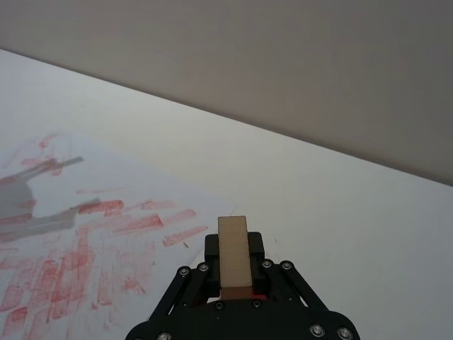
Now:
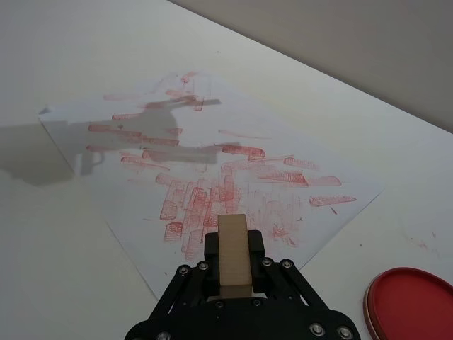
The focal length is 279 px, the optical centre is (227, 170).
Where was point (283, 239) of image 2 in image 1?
[134, 290]
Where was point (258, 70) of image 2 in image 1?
[123, 117]
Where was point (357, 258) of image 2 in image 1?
hidden
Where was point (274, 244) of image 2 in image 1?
[126, 297]
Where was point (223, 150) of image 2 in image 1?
[79, 212]
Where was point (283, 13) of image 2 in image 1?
[140, 57]
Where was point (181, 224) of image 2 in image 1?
[25, 309]
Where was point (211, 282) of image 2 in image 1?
on the gripper
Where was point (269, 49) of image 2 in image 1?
[136, 92]
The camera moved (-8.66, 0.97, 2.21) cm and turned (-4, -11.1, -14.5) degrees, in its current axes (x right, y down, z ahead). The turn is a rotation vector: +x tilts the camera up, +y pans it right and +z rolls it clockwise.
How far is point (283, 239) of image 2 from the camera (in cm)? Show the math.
Match in image 1: (134, 290)
Lens distortion: small
Without the rotation = (134, 290) rotated by (4, 11.1, 14.5) degrees = (170, 244)
Shift in x = 170 - 283 = -113 px
Pixels from centre = 170 - 227 = -57 px
Depth = (focal length * move right - pixels from centre * move ahead) / shift = (279 * (-8.66) - (-57) * 2.21) / (-113) = (-2416.14 - (-125.97)) / (-113) = -2290.17 / (-113) = 20.3 cm
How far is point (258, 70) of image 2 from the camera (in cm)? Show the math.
Match in image 1: (123, 117)
Lens distortion: small
Without the rotation = (123, 117) rotated by (4, 11.1, 14.5) degrees = (197, 82)
Shift in x = 197 - 258 = -61 px
Pixels from centre = 197 - 227 = -30 px
Depth = (focal length * move right - pixels from centre * move ahead) / shift = (279 * (-8.66) - (-30) * 2.21) / (-61) = (-2416.14 - (-66.3)) / (-61) = -2349.84 / (-61) = 38.5 cm
